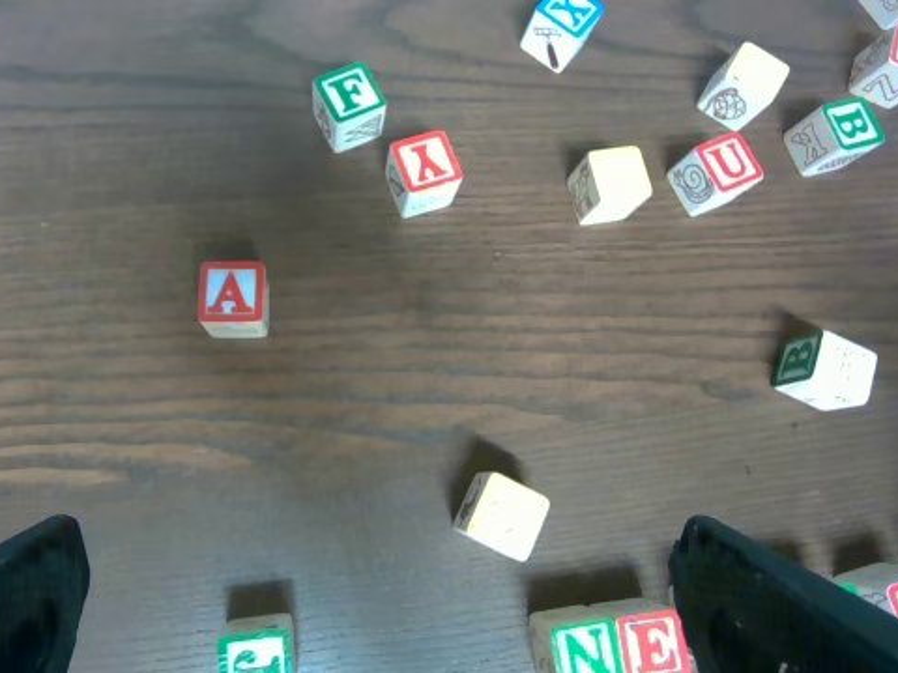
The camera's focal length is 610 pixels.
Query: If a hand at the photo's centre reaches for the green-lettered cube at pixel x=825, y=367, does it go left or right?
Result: Right
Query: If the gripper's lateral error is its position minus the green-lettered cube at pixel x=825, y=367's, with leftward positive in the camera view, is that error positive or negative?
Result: Positive
